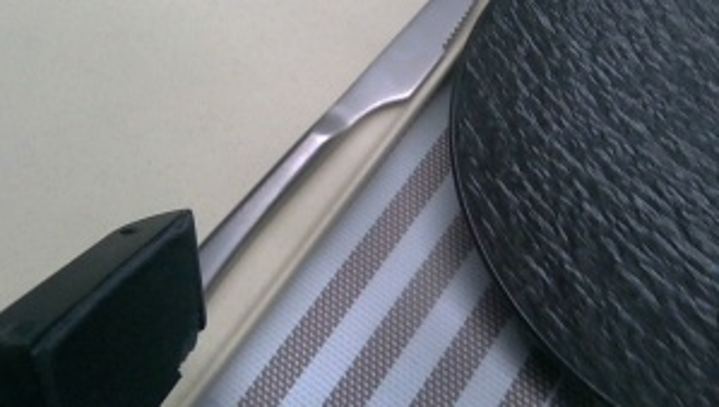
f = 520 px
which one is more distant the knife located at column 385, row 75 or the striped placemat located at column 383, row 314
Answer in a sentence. Between the knife located at column 385, row 75 and the striped placemat located at column 383, row 314, the one lying at greater depth is the knife.
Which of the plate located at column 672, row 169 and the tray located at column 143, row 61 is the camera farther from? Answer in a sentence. Between the plate located at column 672, row 169 and the tray located at column 143, row 61, the greater distance from the camera belongs to the tray.
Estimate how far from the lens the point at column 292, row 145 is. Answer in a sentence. The point at column 292, row 145 sits 20.5 centimetres from the camera.
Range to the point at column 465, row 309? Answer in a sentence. The distance from the camera to the point at column 465, row 309 comes out to 17.3 centimetres.
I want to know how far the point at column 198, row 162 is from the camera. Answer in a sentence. The z-distance from the camera to the point at column 198, row 162 is 20.7 centimetres.
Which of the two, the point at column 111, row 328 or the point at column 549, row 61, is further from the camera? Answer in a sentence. Between the point at column 111, row 328 and the point at column 549, row 61, the more distant from the lens is the point at column 549, row 61.
